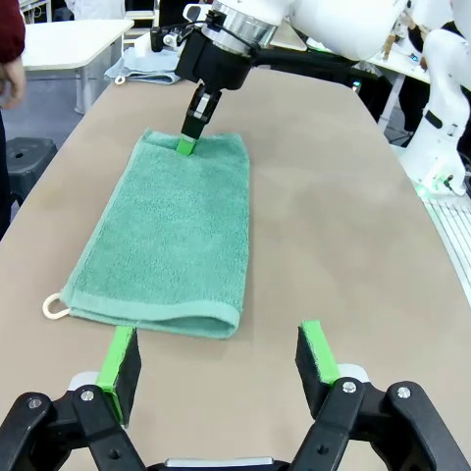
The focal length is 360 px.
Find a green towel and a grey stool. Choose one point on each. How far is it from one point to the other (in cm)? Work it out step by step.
Green towel: at (163, 262), depth ≈ 37.9 cm
Grey stool: at (29, 154), depth ≈ 126.4 cm
Difference across the image ≈ 78.8 cm
Depth difference = 126.4 − 37.9 = 88.5 cm
Total distance = √(difference across the image² + depth difference²) = √(78.8² + 88.5²) = 118.5 cm
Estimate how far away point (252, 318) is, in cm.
34.7
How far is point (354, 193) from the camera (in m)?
0.518
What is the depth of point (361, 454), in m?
0.257
